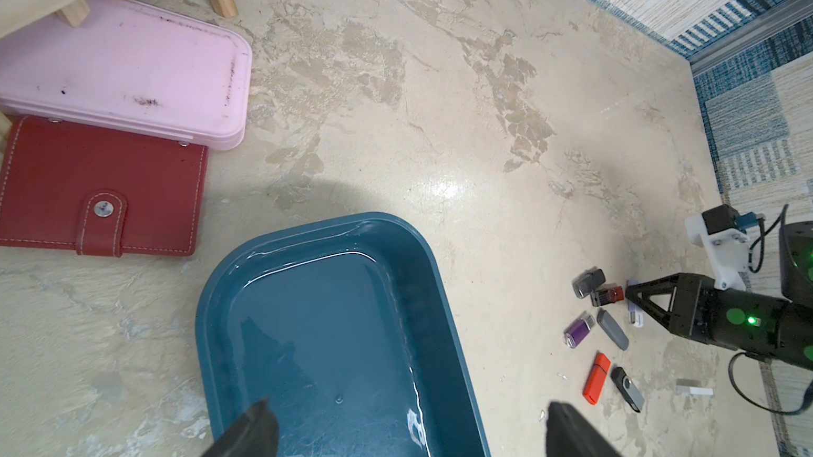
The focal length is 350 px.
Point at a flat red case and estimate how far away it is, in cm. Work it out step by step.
Location: (96, 188)
Opposite edges: (89, 254), (109, 129)
Apparent size = sqrt((109 - 89)^2 + (254 - 129)^2) = 127 px
Real size ≈ 7.9 cm
Distance from the camera = focal length * real size / apparent size = 350 * 7.9 / 127 = 21.8 cm
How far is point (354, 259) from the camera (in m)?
0.307
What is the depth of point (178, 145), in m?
0.255
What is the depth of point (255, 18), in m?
0.322
